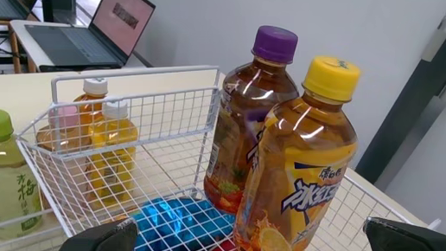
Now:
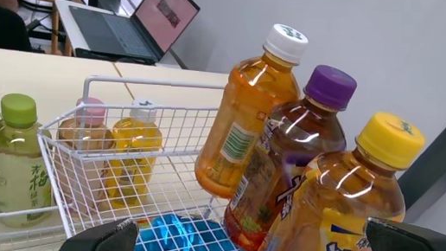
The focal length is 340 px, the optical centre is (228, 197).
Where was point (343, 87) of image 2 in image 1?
[286, 42]
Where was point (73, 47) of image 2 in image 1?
[37, 65]
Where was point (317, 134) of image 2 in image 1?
[272, 91]
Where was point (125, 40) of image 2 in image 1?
[87, 50]
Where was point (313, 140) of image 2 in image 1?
[269, 96]
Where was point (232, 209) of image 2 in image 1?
[209, 177]
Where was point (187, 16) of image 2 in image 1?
[145, 16]
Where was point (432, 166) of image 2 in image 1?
[403, 118]
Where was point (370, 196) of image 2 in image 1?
[324, 133]
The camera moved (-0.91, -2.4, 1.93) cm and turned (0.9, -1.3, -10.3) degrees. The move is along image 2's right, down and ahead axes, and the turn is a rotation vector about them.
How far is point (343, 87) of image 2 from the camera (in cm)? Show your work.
In image 1: (286, 42)
Lens distortion: small
Without the rotation = (286, 42) rotated by (-0.9, 1.3, 10.3) degrees = (320, 61)
Shift in y = 61 - 87 = -26 px
Pixels from centre = 61 - 197 = -136 px
Depth = (focal length × move down - pixels from centre × move ahead) / shift = (340 × (-2.4) - (-136) × 1.93) / (-26) = (-816 - (-262.48)) / (-26) = -553.52 / (-26) = 21.3 cm
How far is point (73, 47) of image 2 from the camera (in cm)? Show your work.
In image 1: (37, 65)
Lens distortion: small
Without the rotation = (37, 65) rotated by (-0.9, 1.3, 10.3) degrees = (74, 42)
Shift in y = 42 - 47 = -5 px, too small to triangulate
Depth by eye ≈ 96.6 cm
